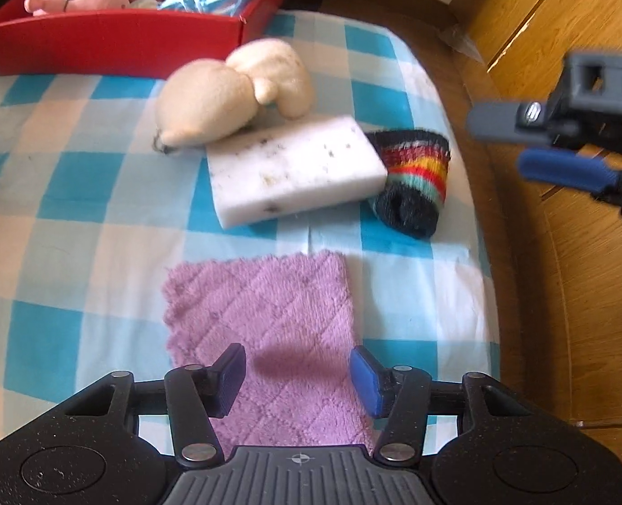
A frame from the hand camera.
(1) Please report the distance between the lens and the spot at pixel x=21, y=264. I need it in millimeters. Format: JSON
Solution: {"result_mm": 158}
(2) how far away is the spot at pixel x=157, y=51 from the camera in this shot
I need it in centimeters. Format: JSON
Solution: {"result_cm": 21.0}
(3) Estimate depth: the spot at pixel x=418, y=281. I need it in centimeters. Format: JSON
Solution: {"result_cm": 22.5}
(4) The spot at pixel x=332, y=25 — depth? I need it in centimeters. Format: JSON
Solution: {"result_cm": 32.4}
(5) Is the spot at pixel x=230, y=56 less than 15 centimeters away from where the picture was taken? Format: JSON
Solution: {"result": false}
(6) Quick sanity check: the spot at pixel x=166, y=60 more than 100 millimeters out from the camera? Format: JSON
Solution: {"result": true}
